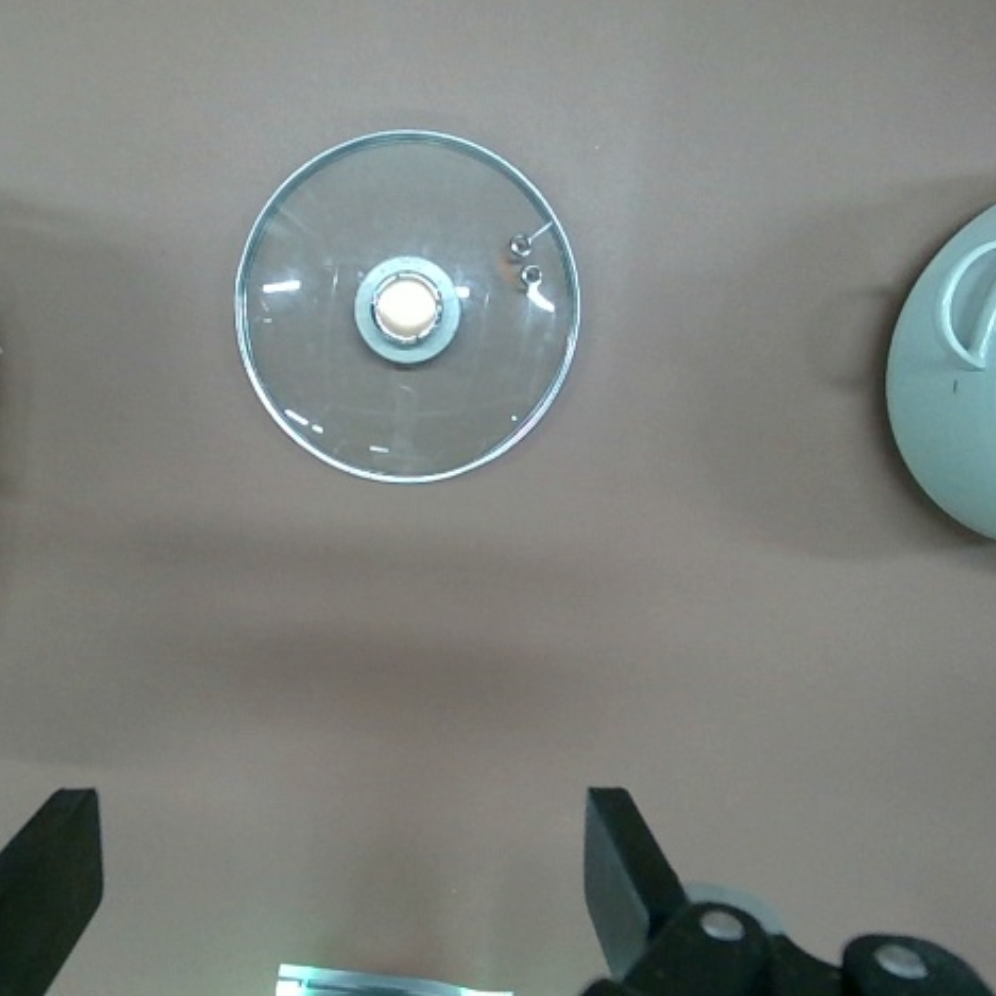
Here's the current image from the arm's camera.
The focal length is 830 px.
Robot, how far forward along the tool axis is the lid located at 406,285 from your fingertips?
A) 37 cm
B) 80 cm
A)
Figure out if the end effector must move up or down in its own image frame to point at the lid located at 406,285.
A) down
B) up
B)
